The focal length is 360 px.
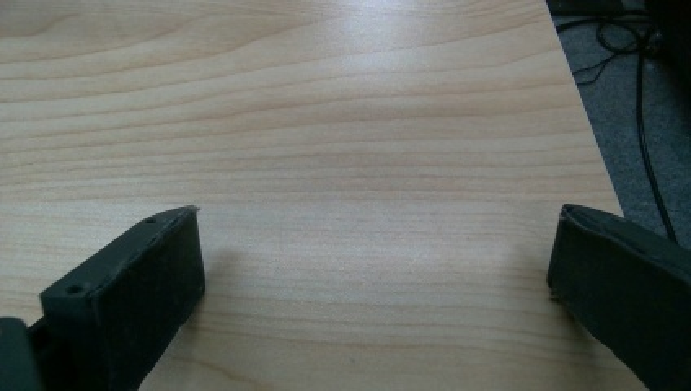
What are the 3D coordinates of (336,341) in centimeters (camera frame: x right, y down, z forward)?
(-0.2, 4.2, 10.1)

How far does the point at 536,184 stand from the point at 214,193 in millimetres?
110

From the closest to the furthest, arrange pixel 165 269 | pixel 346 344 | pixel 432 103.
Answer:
1. pixel 165 269
2. pixel 346 344
3. pixel 432 103

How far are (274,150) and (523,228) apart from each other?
8.9 cm

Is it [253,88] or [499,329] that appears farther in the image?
[253,88]

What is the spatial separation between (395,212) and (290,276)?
1.54 inches

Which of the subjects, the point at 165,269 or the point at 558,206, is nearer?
the point at 165,269

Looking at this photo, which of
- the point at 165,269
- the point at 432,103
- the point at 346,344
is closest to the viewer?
the point at 165,269

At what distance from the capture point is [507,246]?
0.11m

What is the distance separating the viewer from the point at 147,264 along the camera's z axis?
2.64 inches

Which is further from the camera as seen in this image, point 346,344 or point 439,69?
point 439,69

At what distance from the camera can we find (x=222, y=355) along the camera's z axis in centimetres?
10.0

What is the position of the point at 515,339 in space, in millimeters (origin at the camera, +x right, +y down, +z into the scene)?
(48, 41, 100)

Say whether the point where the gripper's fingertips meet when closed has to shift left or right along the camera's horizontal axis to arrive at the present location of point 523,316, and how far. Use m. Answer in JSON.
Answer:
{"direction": "right", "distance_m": 0.043}

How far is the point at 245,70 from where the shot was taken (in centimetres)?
14.5

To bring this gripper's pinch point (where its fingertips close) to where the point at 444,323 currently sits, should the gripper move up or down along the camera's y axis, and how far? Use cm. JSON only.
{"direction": "down", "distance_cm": 3.1}

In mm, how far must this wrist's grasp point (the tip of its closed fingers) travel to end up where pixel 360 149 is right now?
28

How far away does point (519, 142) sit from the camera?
0.422 ft

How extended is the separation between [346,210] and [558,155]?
0.08 m

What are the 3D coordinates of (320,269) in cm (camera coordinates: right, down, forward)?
(-0.8, 2.3, 10.9)

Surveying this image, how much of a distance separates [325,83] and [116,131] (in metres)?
0.08

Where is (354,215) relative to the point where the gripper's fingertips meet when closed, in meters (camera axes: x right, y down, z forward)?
(-0.006, 0.000, 0.004)

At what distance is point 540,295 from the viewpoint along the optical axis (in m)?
0.10

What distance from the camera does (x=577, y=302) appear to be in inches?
3.10

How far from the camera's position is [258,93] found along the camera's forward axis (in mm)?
140

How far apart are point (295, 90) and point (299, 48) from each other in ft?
0.08

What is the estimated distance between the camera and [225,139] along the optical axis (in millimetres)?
131
